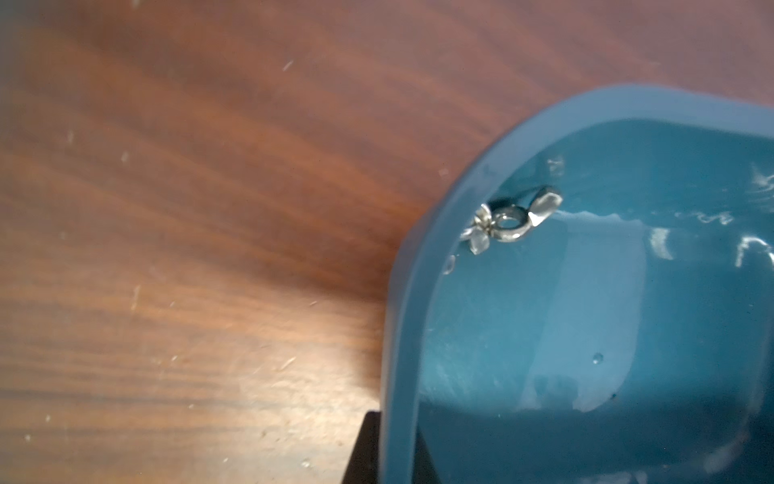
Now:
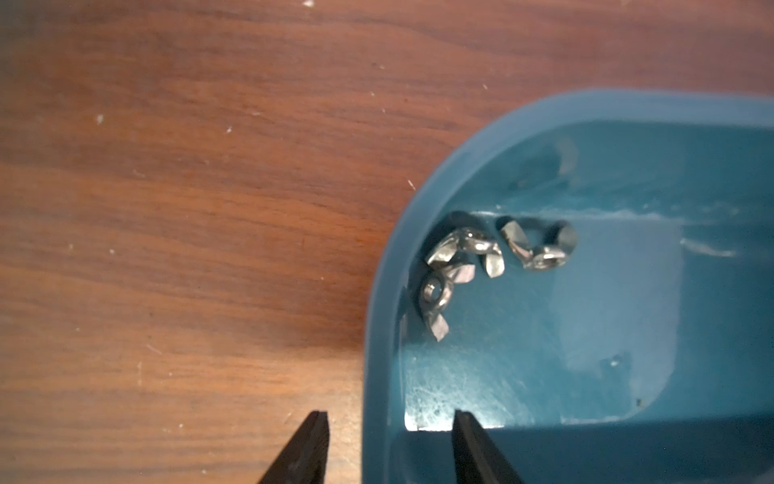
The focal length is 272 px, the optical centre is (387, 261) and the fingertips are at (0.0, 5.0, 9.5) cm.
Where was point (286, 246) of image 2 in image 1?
[320, 201]
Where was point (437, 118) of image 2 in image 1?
[478, 120]
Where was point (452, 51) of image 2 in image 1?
[503, 65]
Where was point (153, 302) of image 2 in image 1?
[166, 225]
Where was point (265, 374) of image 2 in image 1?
[274, 320]
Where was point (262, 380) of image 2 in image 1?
[270, 325]
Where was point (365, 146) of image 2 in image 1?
[414, 127]
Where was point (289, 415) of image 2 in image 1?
[289, 361]
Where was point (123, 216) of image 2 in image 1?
[147, 121]
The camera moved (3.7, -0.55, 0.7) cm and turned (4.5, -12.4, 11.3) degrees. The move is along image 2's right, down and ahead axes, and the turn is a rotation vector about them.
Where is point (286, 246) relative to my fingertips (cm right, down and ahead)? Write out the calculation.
Same point in image 1: (320, 201)
Lens distortion: small
With the camera's turn undone = (320, 201) rotated by (-4.5, 12.4, -11.3) degrees = (372, 233)
Parallax in x = 372 − 286 = 86 px
Pixels from centre = 372 − 387 = -15 px
Depth = (focal length × move right − pixels from centre × move ahead) / parallax = (272 × 3.7 − (-15) × 0.7) / 86 = (1006.4 − (-10.5)) / 86 = 1016.9 / 86 = 11.8 cm
Right of the camera = (x − centre x) × depth / focal length = (286 − 387) × 11.8 / 272 = -4.4 cm
Down from the camera = (y − centre y) × depth / focal length = (246 − 261) × 11.8 / 272 = -0.7 cm
From the fingertips = (right, down, depth) − fingertips = (-4.4, -0.7, 11.8) − (0.0, 5.0, 9.5) = (-4.4, -5.7, 2.3) cm
Between the fingers? no
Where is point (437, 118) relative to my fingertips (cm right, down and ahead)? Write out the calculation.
Same point in image 1: (478, 120)
Lens distortion: small
With the camera's turn undone = (478, 120) rotated by (-4.5, 12.4, -11.3) degrees = (514, 114)
Parallax in x = 514 − 437 = 77 px
Pixels from centre = 514 − 387 = 127 px
Depth = (focal length × move right − pixels from centre × move ahead) / parallax = (272 × 3.7 − 127 × 0.7) / 77 = (1006.4 − 88.9) / 77 = 917.5 / 77 = 11.9 cm
Right of the camera ≈ 2.2 cm
Down from the camera ≈ -5.9 cm
From the fingertips = (right, down, depth) − fingertips = (2.2, -5.9, 11.9) − (0.0, 5.0, 9.5) = (2.2, -10.9, 2.4) cm
Between the fingers? no
